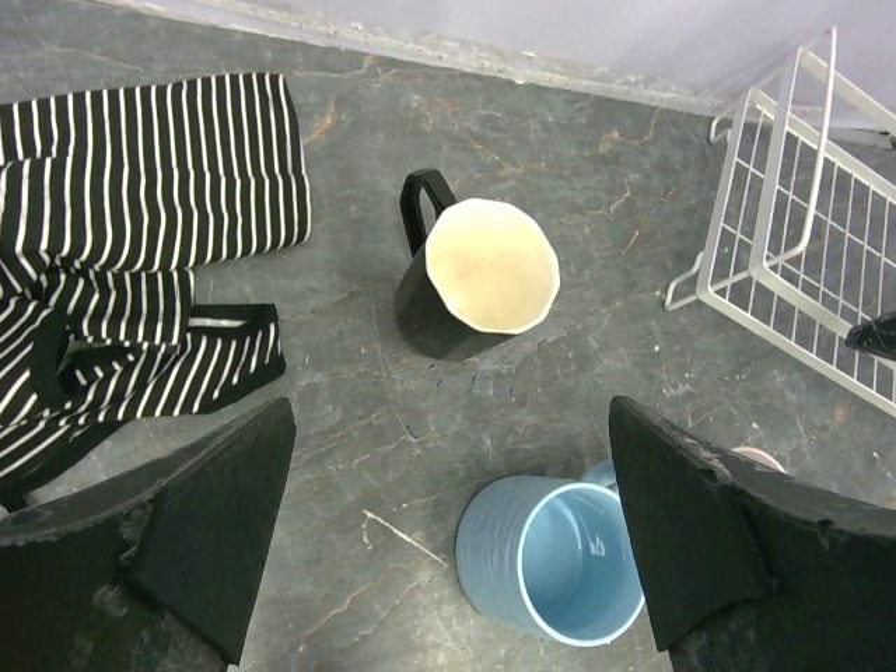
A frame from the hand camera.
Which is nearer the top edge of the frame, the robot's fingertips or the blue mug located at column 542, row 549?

the robot's fingertips

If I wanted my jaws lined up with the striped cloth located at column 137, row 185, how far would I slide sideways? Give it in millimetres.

191 millimetres to the left

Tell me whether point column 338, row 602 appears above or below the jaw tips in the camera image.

below

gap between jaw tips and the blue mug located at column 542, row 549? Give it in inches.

10.7 inches

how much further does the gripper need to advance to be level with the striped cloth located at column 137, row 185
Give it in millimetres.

203 millimetres

